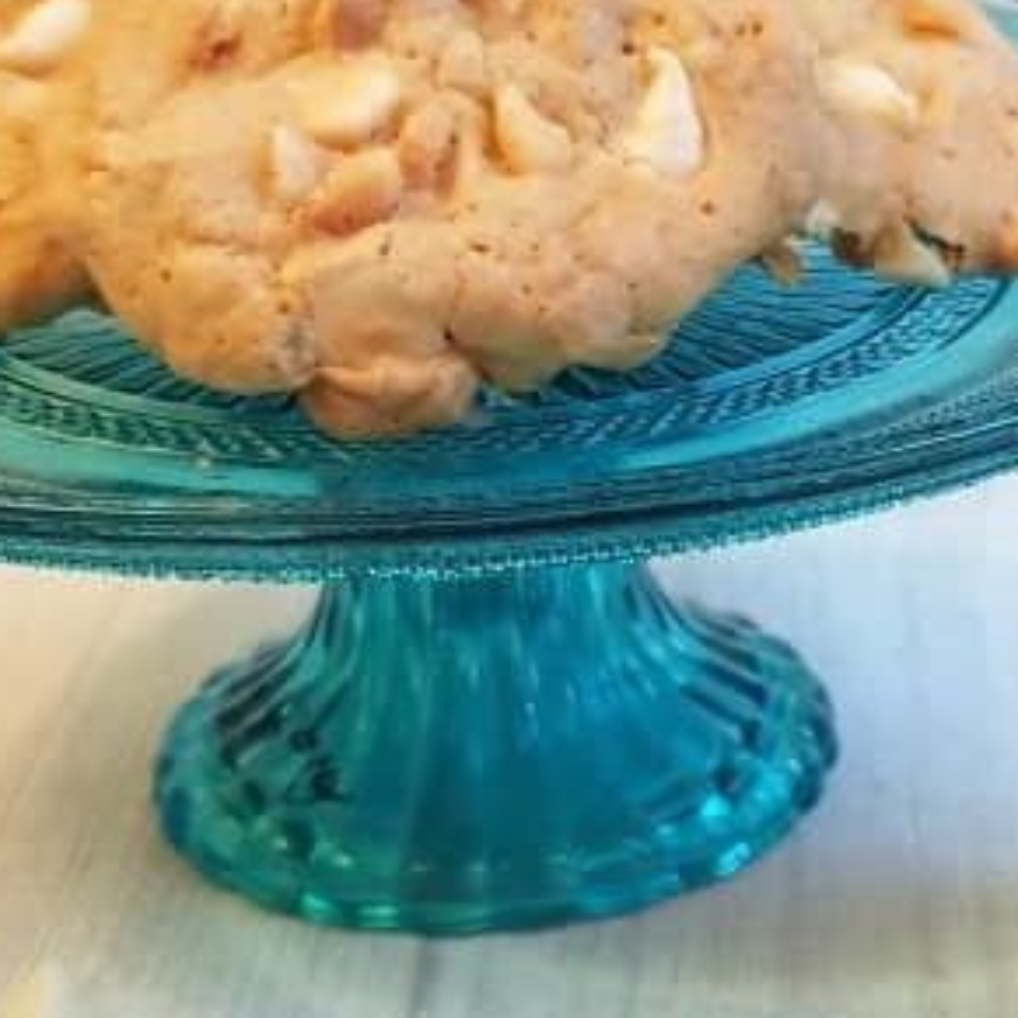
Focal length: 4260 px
### Depth estimate for the glass base at <491, 753>, please. Measure in centimetres. A rough figure will do. Say it as you would aloud.
Forty-three centimetres

### Is the spot at <1009, 620> set back farther from the camera than the spot at <264, 1005>? Answer yes or no.
Yes

### Are the camera and the spot at <725, 792> separated by more than 70 centimetres? Answer yes or no.
No

### How far off is the spot at <666, 260> from whoever took this picture? Measure in centimetres. A rough figure will do. Say it as you would aloud.
Thirty-seven centimetres

### Between the glass base at <491, 753> and the spot at <666, 260>, what's the distance? Measure in centimetres. A rough figure will do. Say it as you would aloud.
Eight centimetres

### In the actual world, the spot at <1009, 620> is how far from the spot at <264, 1005>? Measure in centimetres. A rough figure will do. Say it as you would aloud.
Twelve centimetres

